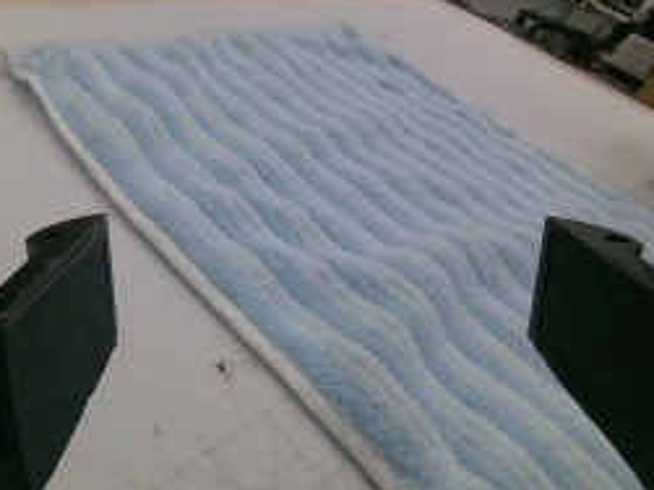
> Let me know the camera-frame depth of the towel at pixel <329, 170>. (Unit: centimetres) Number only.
26.8
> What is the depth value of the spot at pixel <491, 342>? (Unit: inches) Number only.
8.4
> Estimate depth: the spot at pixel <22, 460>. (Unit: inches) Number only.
2.5
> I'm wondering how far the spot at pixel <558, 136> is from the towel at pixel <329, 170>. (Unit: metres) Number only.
0.209
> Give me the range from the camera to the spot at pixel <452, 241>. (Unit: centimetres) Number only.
25.8
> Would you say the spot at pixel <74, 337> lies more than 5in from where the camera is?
No.
